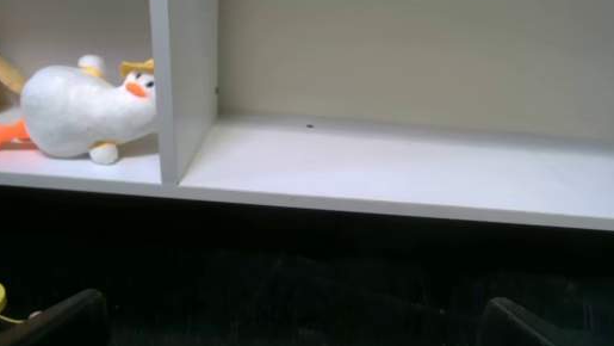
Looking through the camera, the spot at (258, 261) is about 399mm away.
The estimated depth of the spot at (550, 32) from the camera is 476mm.
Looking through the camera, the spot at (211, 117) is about 454mm away.
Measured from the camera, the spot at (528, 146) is 493mm away.
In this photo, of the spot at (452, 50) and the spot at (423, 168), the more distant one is the spot at (452, 50).
